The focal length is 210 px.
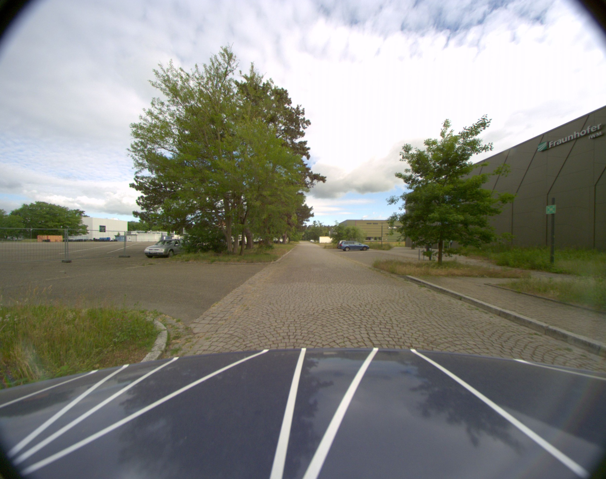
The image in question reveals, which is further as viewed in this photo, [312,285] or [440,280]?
[440,280]

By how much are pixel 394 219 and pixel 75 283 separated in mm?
13821

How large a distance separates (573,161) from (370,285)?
1970 centimetres

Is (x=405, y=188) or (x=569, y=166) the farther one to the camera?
(x=569, y=166)

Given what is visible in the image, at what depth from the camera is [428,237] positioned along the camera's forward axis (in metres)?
10.5

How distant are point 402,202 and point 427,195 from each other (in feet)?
4.80

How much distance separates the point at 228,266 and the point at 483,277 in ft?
41.4

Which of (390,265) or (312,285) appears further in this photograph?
(390,265)

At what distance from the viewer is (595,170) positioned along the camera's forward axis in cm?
1397

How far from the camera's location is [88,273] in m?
9.92

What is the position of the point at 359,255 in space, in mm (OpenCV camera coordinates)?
(6137, 1461, 23666)

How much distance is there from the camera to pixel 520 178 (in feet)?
62.2

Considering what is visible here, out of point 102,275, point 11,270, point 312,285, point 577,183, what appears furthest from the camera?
point 577,183

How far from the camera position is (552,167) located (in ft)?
53.9

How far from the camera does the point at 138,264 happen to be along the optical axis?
530 inches

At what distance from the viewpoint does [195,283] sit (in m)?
7.86

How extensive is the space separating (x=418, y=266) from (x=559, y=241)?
12865 mm

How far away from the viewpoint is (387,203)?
11.2 metres

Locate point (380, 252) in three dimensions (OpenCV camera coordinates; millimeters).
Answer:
(9648, 1290, 27016)

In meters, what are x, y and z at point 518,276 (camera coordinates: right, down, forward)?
(8.69, 1.41, 8.62)

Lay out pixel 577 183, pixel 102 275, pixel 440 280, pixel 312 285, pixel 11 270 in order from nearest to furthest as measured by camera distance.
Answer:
1. pixel 312 285
2. pixel 440 280
3. pixel 102 275
4. pixel 11 270
5. pixel 577 183

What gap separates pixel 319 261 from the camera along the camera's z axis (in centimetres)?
1584

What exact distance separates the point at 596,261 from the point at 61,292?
23102mm
